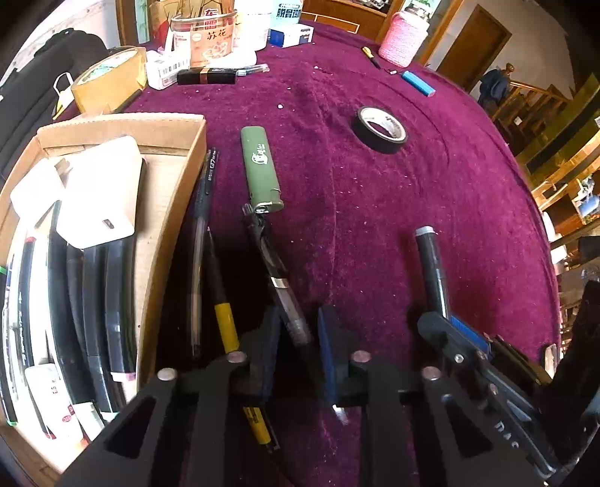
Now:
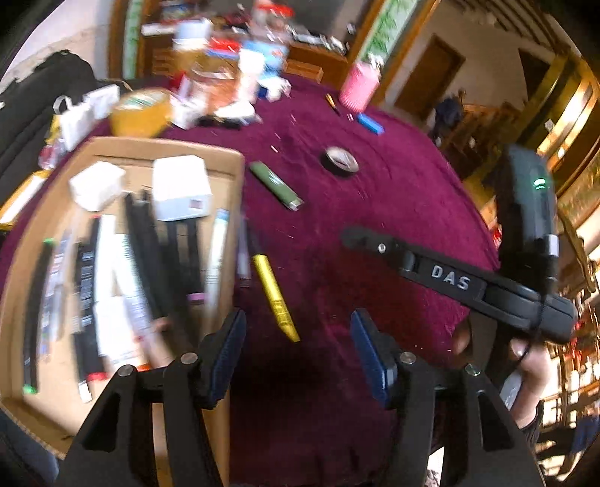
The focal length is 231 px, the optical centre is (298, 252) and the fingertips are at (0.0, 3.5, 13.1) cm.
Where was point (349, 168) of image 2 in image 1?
[392, 137]
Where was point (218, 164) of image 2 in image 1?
[172, 138]
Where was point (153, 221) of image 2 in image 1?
[66, 252]
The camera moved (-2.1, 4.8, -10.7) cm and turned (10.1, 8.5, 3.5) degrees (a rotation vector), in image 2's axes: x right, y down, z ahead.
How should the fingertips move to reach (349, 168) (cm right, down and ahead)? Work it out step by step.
Match in image 1: (392, 137)
Lens distortion: too large to triangulate
Depth ≈ 32.7 cm
Right of the camera ≈ 7.6 cm
Down from the camera ≈ -12.6 cm
From the fingertips = (right, down, depth) − fingertips = (7.6, -12.6, 32.7) − (0.0, 3.5, 13.1) = (7.6, -16.1, 19.6) cm
Between the fingers? no
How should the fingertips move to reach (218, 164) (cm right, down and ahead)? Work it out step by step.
Match in image 1: (172, 138)
Lens distortion: too large to triangulate
Depth ≈ 23.7 cm
Right of the camera ≈ -9.1 cm
Down from the camera ≈ -9.9 cm
From the fingertips = (right, down, depth) − fingertips = (-9.1, -9.9, 23.7) − (0.0, 3.5, 13.1) = (-9.1, -13.4, 10.6) cm
Between the fingers? no
